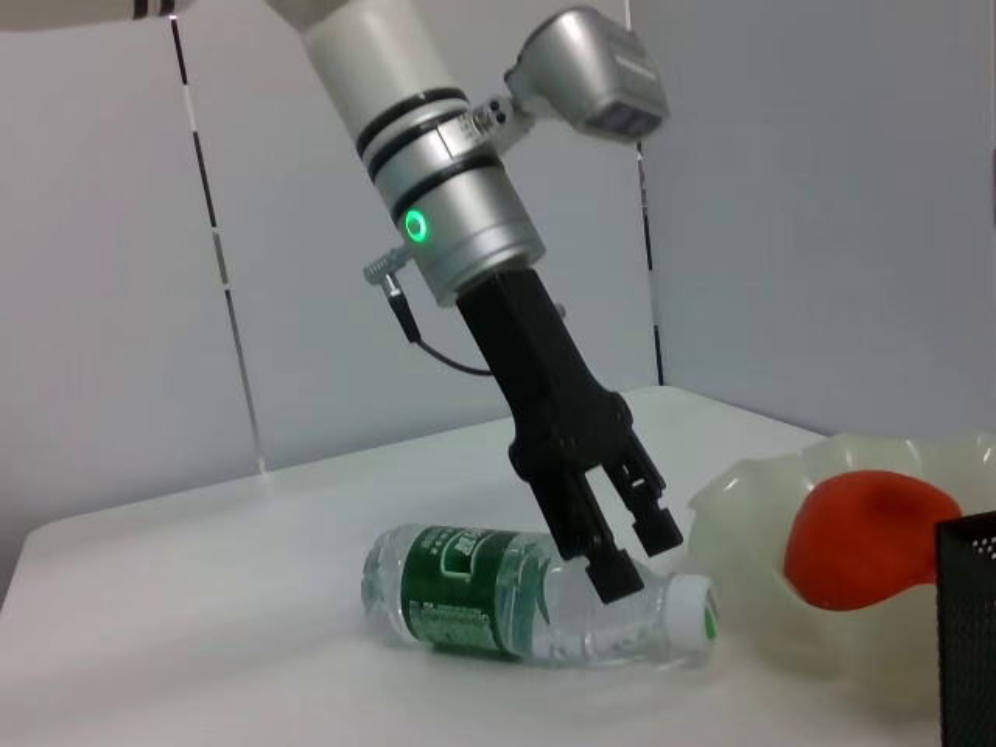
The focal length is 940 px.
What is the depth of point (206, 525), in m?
0.73
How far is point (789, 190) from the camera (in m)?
0.73
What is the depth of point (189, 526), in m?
0.73
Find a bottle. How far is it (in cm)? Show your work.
Position in the image: (467, 590)
Endpoints: (361, 586), (716, 611)
Apparent size = sqrt((716 - 361)**2 + (611 - 586)**2) = 356 px
Actual size ~ 18.0 cm
Depth = focal length * actual size / apparent size = 940 * 18.0 / 356 = 47.5 cm
